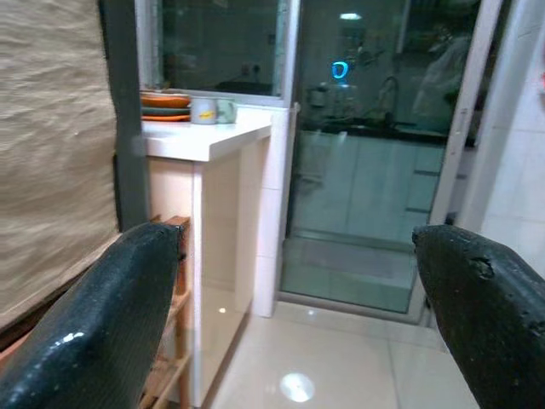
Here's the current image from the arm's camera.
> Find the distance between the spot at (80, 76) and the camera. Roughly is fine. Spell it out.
Four hundred ten millimetres
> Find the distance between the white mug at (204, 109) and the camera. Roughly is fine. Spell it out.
Nine hundred eighty-four millimetres
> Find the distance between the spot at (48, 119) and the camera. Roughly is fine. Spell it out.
Three hundred seventy-two millimetres
